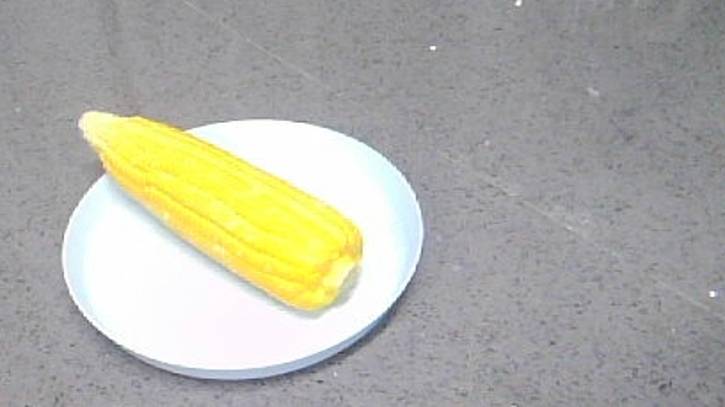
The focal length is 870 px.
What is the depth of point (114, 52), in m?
0.61
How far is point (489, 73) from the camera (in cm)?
54.9
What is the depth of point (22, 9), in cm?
66.4
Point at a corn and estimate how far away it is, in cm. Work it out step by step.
Position in the image: (279, 237)
Edges: (190, 241), (237, 159)
Apparent size = √((237 - 190)² + (241 - 159)²) = 95 px
Real size ≈ 4.7 cm
Distance = focal length × real size / apparent size = 870 × 4.7 / 95 = 43.0 cm
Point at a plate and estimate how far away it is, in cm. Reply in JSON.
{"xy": [160, 299], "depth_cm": 43.8}
